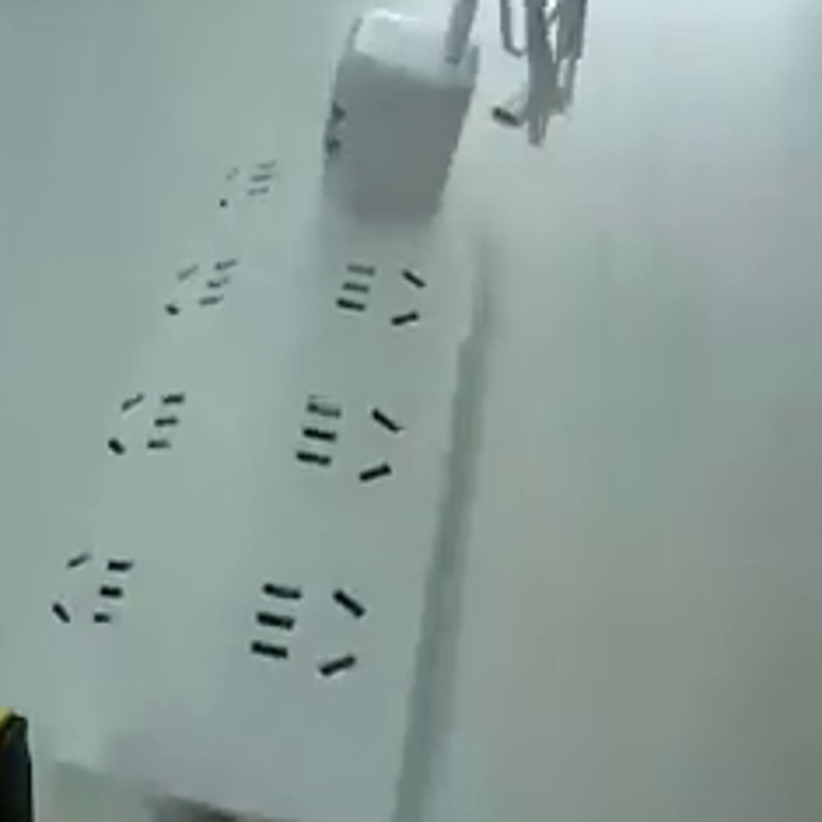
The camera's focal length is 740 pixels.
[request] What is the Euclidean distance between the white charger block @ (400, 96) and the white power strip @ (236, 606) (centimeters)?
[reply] 12.4
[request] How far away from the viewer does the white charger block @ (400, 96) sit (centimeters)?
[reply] 17.3
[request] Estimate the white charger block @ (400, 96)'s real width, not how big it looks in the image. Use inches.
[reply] 1.3
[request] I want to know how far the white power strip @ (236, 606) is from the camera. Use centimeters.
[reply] 14.2
